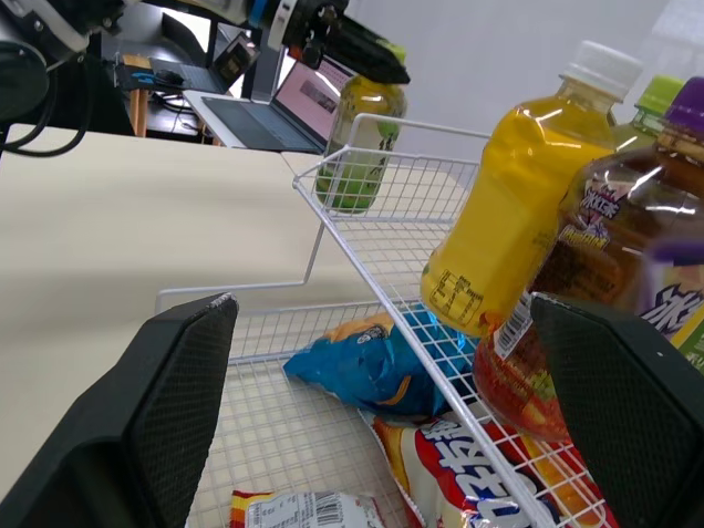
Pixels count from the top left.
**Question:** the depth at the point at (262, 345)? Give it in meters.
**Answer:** The camera is 0.386m from the point at (262, 345).

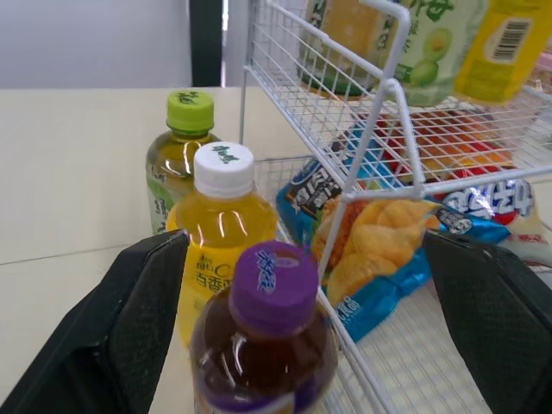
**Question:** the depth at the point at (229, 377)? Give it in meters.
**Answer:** The camera is 0.120m from the point at (229, 377).

